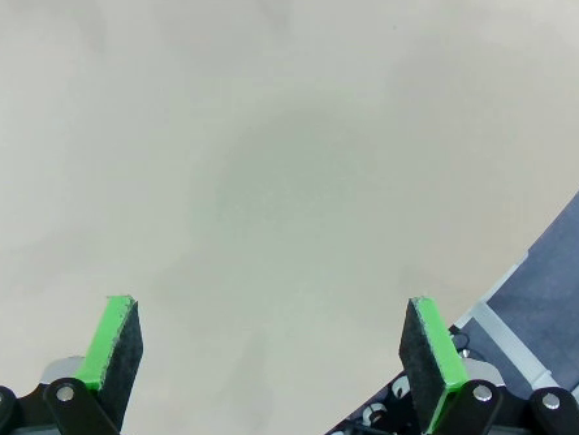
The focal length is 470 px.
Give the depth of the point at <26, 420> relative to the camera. I'd say 83 millimeters.
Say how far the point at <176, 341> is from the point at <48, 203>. 118 millimeters or so.
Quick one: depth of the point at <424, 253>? Estimated at 301 millimeters.
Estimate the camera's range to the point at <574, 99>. Looks like 281 millimeters.
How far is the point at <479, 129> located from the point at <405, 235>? It's about 82 millimeters.
